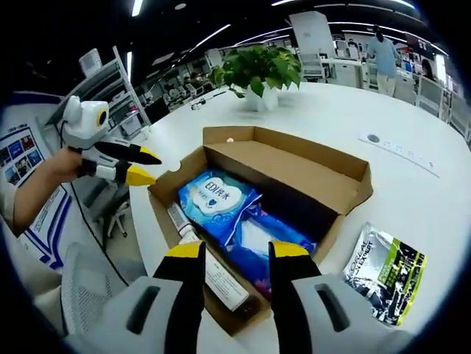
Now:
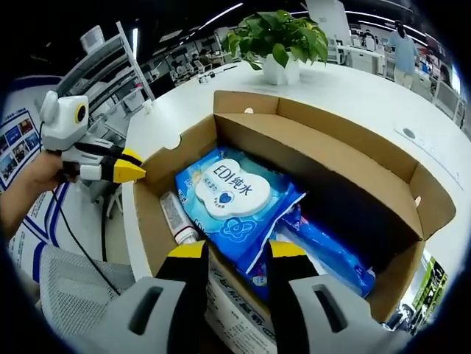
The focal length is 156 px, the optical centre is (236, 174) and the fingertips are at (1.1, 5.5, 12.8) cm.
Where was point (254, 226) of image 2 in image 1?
[231, 217]
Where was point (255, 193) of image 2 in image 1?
[231, 198]
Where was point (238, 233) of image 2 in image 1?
[220, 222]
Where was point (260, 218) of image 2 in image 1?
[234, 213]
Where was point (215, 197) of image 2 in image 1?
[206, 202]
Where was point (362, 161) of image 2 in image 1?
[314, 170]
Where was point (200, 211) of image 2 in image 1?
[196, 212]
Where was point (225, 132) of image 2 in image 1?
[213, 158]
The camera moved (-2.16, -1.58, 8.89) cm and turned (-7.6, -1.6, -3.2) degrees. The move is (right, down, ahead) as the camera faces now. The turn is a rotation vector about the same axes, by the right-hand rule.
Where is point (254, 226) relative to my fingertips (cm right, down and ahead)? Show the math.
In image 1: (231, 217)
Lens distortion: small
Corrected for the turn = (231, 217) rotated by (7.6, 1.6, 3.2) degrees = (234, 195)
Shift in y = 195 - 226 = -31 px
Pixels from centre = 195 - 174 = 21 px
Depth = (focal length * move down - pixels from centre * move ahead) / shift = (156 * (-1.58) - 21 * 8.89) / (-31) = (-246.48 - 186.69) / (-31) = -433.17 / (-31) = 14.0 cm
Right of the camera: about 1.7 cm
Down from the camera: about 4.9 cm
Offset = (right, down, depth) - fingertips = (1.7, 4.9, 14.0) - (1.1, 5.5, 12.8) = (0.6, -0.6, 1.2) cm
Would the fingertips close on that exact spot? maybe
